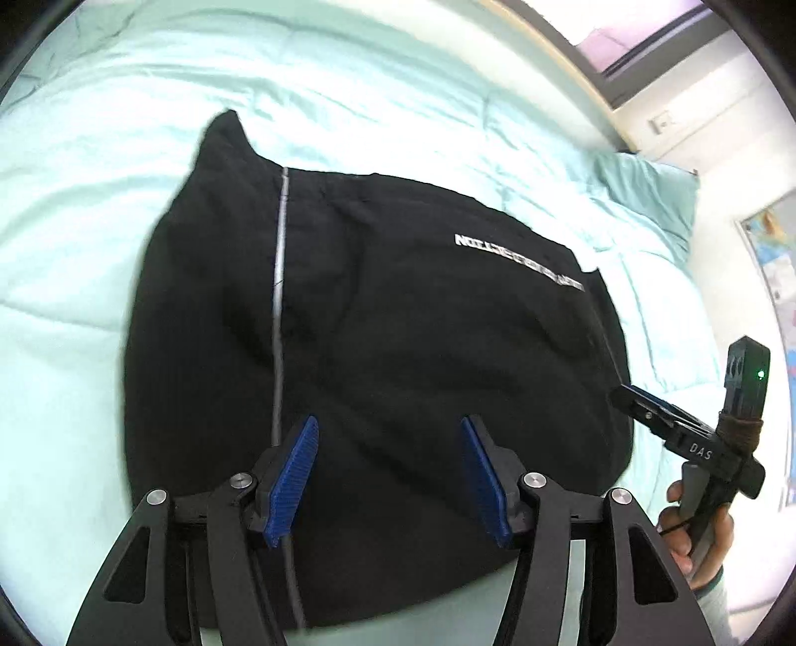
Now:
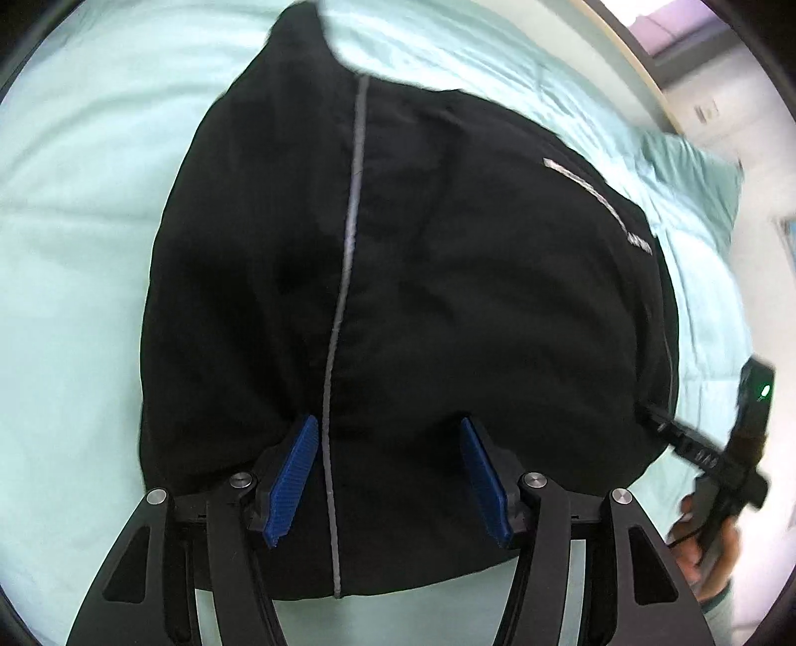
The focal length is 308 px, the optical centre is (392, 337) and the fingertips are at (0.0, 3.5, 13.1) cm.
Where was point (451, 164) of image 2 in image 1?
[369, 261]
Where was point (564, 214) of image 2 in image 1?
[481, 278]
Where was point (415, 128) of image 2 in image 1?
[336, 227]
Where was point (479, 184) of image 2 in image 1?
[394, 278]
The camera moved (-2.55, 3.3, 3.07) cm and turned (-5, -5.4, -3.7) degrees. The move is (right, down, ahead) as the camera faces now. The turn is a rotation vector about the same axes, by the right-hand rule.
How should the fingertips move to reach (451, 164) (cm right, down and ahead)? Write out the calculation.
In image 1: (369, 261)
Lens distortion: too large to triangulate
Depth ≈ 14.1 cm
Right of the camera ≈ 3.1 cm
Down from the camera ≈ -9.1 cm
From the fingertips = (right, down, depth) - fingertips = (3.1, -9.1, 14.1) - (0.0, 3.5, 13.1) = (3.1, -12.6, 1.0) cm
Between the fingers? no
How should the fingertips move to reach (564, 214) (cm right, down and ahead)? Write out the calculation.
In image 1: (481, 278)
Lens distortion: too large to triangulate
Depth ≈ 15.6 cm
Right of the camera ≈ 10.5 cm
Down from the camera ≈ -7.5 cm
From the fingertips = (right, down, depth) - fingertips = (10.5, -7.5, 15.6) - (0.0, 3.5, 13.1) = (10.5, -11.0, 2.5) cm
Between the fingers? no
